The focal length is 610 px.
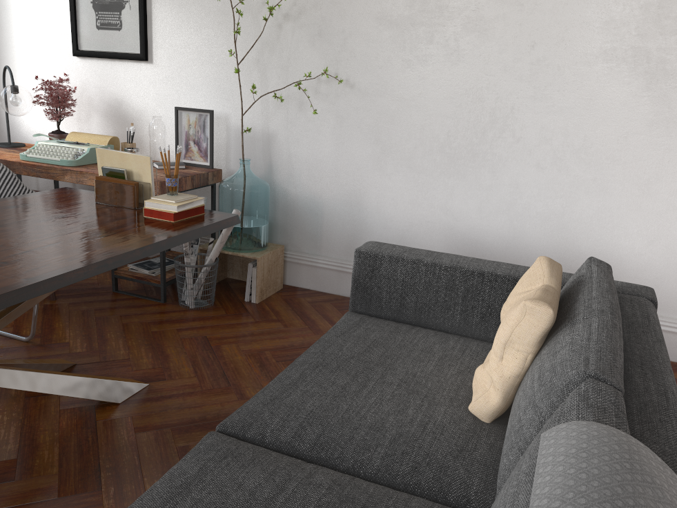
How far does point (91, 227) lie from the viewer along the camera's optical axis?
7.78 ft

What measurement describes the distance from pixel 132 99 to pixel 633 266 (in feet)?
11.2

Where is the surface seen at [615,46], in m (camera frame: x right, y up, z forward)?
(1.40, 1.05, 3.12)

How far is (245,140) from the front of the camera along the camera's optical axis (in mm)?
4050

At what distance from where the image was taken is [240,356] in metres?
3.06

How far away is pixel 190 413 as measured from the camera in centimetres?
252

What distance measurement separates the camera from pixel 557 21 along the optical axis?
320 centimetres

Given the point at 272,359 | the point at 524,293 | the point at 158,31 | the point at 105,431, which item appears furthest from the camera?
the point at 158,31

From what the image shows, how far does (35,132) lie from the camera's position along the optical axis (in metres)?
4.72

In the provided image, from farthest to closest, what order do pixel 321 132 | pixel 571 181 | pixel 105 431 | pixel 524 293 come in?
pixel 321 132 → pixel 571 181 → pixel 105 431 → pixel 524 293

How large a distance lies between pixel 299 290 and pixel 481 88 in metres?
1.70

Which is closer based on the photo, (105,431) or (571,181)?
(105,431)

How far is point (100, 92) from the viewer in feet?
14.4

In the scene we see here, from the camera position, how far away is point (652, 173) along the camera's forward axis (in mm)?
3190

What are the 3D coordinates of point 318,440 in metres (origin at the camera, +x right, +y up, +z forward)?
(-0.06, -0.54, 1.75)

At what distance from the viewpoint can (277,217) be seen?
161 inches

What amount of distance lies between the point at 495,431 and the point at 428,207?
2.02 meters

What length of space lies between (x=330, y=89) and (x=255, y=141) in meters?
0.62

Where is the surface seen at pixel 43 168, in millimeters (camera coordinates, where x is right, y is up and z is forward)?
(-1782, 519, 3719)

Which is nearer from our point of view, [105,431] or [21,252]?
[21,252]

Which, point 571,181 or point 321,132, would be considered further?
point 321,132

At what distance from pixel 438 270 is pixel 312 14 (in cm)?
194

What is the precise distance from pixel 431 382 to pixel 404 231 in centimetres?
178
